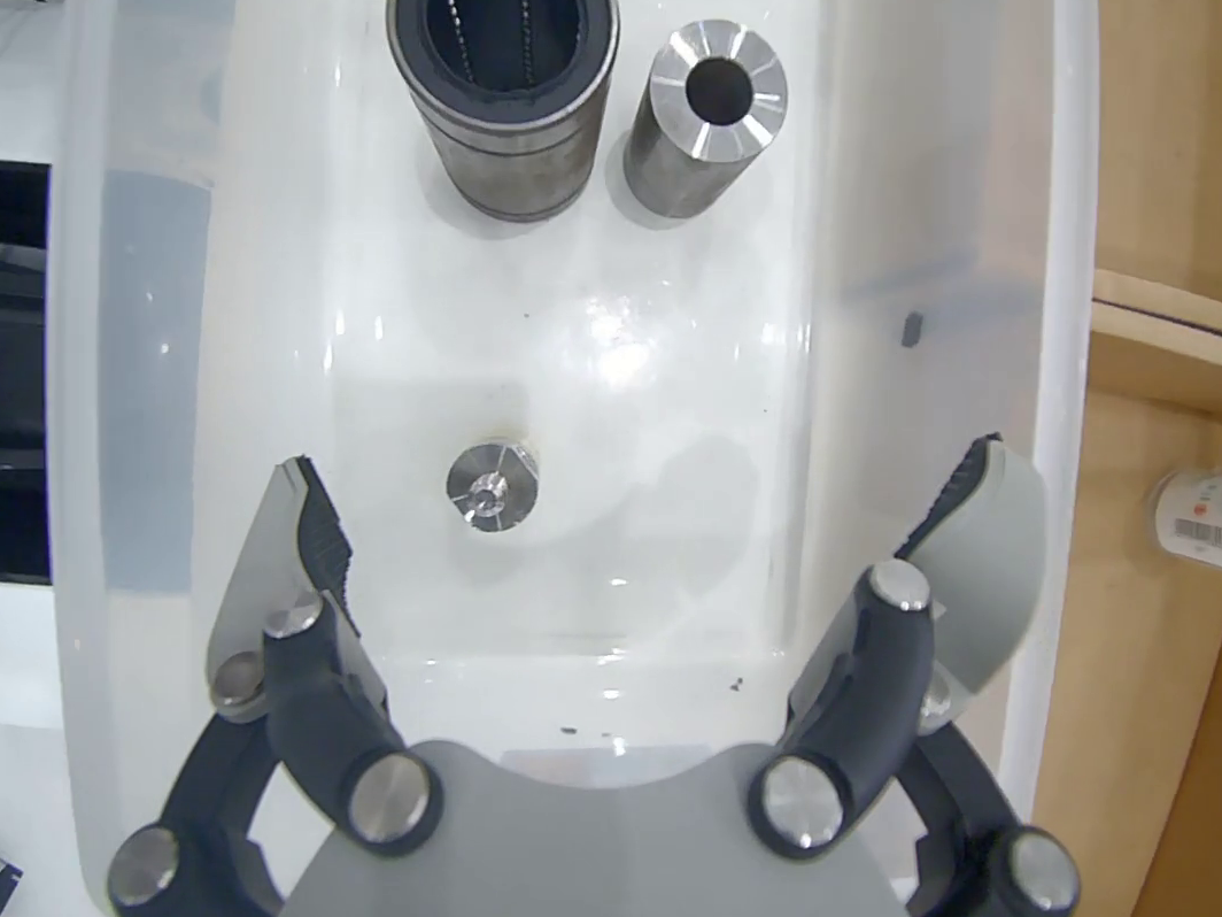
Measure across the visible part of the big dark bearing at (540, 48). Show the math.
Physical span ~ 5.0 cm
Edges: (417, 106), (618, 13)
Span in the image = sqrt((618 - 417)**2 + (106 - 13)**2) = 221 px
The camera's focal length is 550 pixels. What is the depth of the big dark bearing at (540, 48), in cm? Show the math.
Distance = focal length * physical span / span in the image = 550 * 5.0 / 221 = 12.4 cm
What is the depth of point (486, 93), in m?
0.120
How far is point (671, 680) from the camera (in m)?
0.211
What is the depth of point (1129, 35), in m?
0.206
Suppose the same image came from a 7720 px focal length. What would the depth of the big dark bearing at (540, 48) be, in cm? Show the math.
Distance = focal length * physical span / span in the image = 7720 * 5.0 / 221 = 174.7 cm
